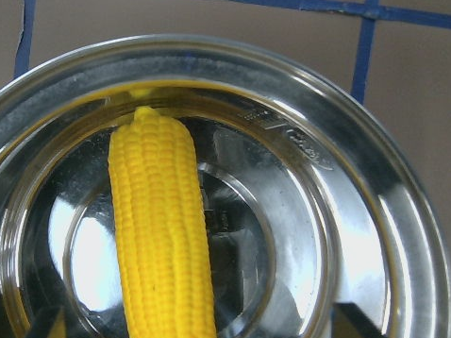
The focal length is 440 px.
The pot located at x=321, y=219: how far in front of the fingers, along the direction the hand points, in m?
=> 0.093 meters
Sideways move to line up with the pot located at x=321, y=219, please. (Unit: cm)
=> right by 7.8 centimeters
